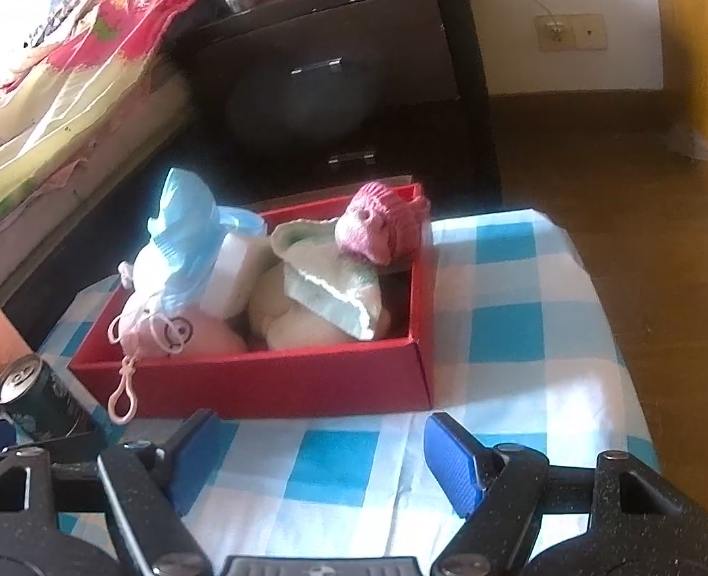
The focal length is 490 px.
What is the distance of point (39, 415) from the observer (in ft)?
1.010

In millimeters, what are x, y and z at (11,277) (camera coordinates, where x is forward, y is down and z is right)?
(516, -18, -437)

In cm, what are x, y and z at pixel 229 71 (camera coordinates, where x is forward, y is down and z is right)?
(81.8, -40.1, -22.2)

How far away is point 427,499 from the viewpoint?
0.267m

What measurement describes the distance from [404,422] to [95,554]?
274mm

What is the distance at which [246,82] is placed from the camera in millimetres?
826

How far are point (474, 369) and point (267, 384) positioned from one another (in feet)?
0.464

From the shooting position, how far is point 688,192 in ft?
2.681

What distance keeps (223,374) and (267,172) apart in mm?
712

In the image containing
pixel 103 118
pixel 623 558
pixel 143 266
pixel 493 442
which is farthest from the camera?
pixel 103 118

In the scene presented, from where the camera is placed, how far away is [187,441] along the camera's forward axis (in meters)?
0.105

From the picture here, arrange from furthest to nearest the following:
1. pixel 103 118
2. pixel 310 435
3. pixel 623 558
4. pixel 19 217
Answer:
pixel 103 118, pixel 19 217, pixel 310 435, pixel 623 558

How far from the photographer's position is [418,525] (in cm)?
25.5

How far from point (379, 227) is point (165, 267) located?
5.88 inches

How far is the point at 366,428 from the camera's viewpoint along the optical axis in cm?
31.8

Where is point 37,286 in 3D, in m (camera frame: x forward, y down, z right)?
(0.547, -0.006, -0.415)

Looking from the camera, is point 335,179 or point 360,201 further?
point 335,179

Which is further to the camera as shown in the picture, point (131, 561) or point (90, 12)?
point (90, 12)

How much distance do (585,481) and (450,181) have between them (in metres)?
0.833

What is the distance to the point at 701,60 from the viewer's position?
678 mm

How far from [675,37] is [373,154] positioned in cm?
72.9

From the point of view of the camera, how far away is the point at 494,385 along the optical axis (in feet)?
1.031
